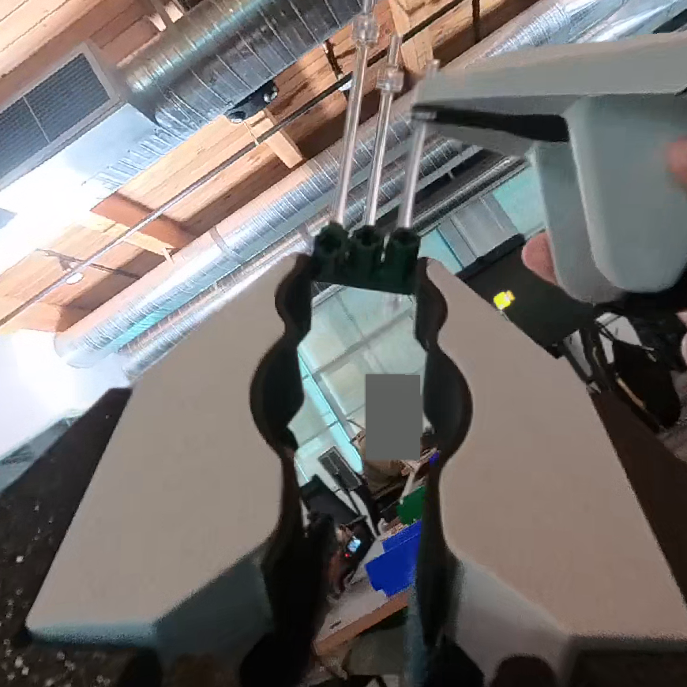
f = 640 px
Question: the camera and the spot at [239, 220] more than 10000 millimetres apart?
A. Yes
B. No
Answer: B.

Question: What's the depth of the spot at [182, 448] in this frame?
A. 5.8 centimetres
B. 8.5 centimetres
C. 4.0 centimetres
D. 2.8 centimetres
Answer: B.

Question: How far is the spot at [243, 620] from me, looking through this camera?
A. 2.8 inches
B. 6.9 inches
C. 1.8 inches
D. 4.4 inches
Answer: A.

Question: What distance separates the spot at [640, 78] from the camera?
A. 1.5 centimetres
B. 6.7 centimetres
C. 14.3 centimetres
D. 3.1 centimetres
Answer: C.

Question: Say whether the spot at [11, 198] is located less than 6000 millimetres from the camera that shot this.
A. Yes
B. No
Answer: A.

